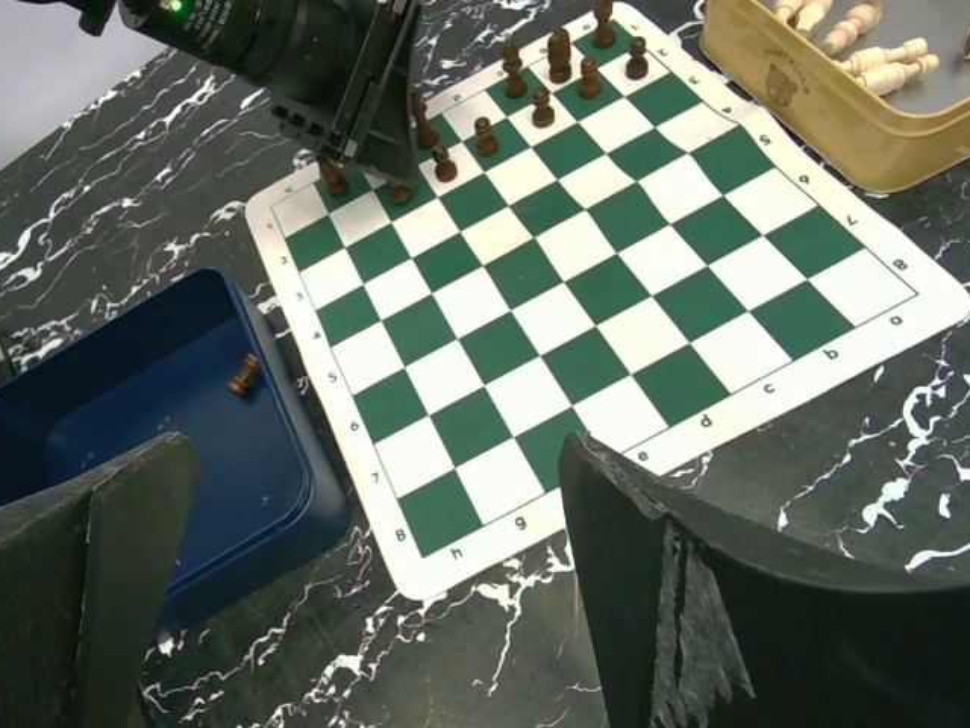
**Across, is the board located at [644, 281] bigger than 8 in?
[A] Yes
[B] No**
A

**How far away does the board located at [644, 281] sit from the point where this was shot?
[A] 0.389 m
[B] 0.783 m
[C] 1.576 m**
A

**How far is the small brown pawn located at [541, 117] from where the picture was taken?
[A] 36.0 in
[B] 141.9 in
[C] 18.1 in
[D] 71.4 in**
C

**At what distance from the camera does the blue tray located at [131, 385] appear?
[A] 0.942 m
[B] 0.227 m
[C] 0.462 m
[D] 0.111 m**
C

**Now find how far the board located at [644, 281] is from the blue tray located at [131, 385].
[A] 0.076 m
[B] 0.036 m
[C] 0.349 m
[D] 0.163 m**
C

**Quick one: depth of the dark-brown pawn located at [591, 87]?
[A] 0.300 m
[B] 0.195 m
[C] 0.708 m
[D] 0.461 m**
D

